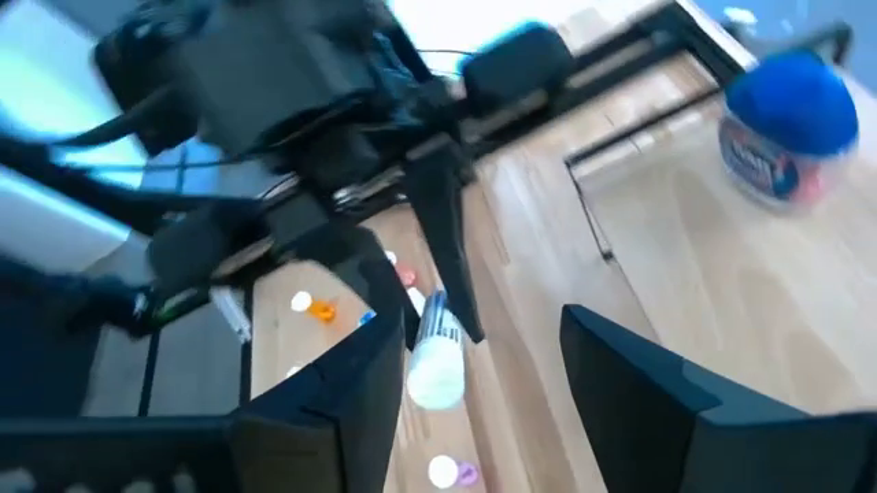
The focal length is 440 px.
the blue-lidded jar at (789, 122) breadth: 0.083 m
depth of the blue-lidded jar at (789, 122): 0.231 m
